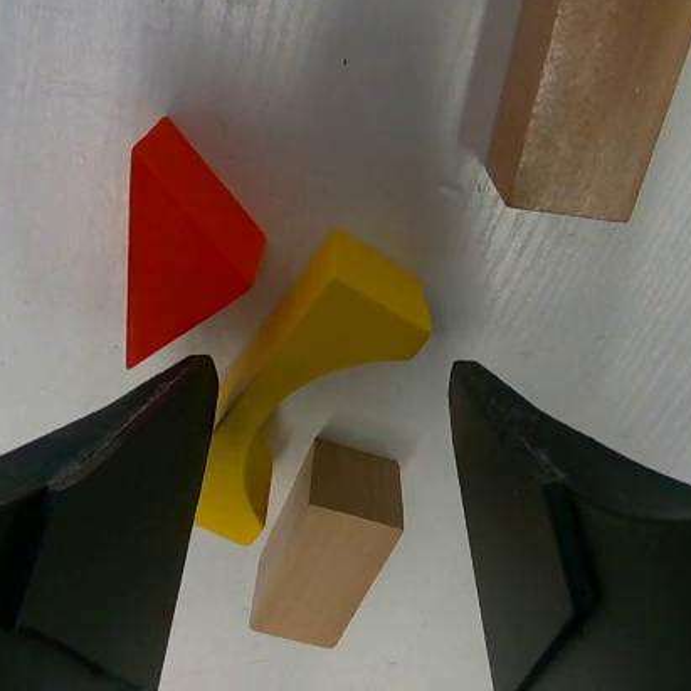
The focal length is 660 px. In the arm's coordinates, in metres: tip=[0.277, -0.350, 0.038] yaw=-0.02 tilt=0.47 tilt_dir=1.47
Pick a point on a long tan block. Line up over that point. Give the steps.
Long tan block: pixel (601, 61)
Where the gripper would land: (332, 372)
Offset right in the picture ≈ 0.046 m
Offset up in the picture ≈ 0.069 m
Picture right, in the arm's axes = (cos(yaw), sin(yaw)) = (cos(-0.02), sin(-0.02)) = (1.000, -0.020)
Picture up, in the arm's axes = (-sin(yaw), cos(yaw)) = (0.020, 1.000)
Move = offset right * picture right + offset up * picture up = 0.046 * (1.000, -0.020) + 0.069 * (0.020, 1.000) = (0.047, 0.068) m
New position = tip + move = (0.277, -0.350) + (0.047, 0.068) = (0.324, -0.282) m
Distance to move = sqrt(0.047^2 + 0.068^2) = 0.083 m
Lined up to begin with (within 0.02 m)? 0.083 >= 0.02, so no
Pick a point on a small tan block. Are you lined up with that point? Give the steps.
Small tan block: pixel (328, 545)
Where the gripper would land: (332, 372)
Offset right in the picture ≈ -0.002 m
Offset up in the picture ≈ -0.046 m
Picture right, in the arm's axes = (cos(yaw), sin(yaw)) = (cos(-0.02), sin(-0.02)) = (1.000, -0.020)
Picture up, in the arm's axes = (-sin(yaw), cos(yaw)) = (0.020, 1.000)
Move = offset right * picture right + offset up * picture up = -0.002 * (1.000, -0.020) + (-0.046) * (0.020, 1.000) = (-0.003, -0.046) m
New position = tip + move = (0.277, -0.350) + (-0.003, -0.046) = (0.274, -0.396) m
Distance to move = sqrt((-0.003)^2 + (-0.046)^2) = 0.046 m
Lined up (within 0.02 m)? 0.046 >= 0.02, so no
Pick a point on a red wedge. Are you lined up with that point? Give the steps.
Red wedge: pixel (177, 246)
Where the gripper would land: (332, 372)
Offset right in the picture ≈ -0.029 m
Offset up in the picture ≈ 0.035 m
Picture right, in the arm's axes = (cos(yaw), sin(yaw)) = (cos(-0.02), sin(-0.02)) = (1.000, -0.020)
Picture up, in the arm's axes = (-sin(yaw), cos(yaw)) = (0.020, 1.000)
Move = offset right * picture right + offset up * picture up = -0.029 * (1.000, -0.020) + 0.035 * (0.020, 1.000) = (-0.028, 0.036) m
New position = tip + move = (0.277, -0.350) + (-0.028, 0.036) = (0.249, -0.314) m
Distance to move = sqrt((-0.028)^2 + 0.036^2) = 0.046 m
Lined up (within 0.02 m)? 0.046 >= 0.02, so no
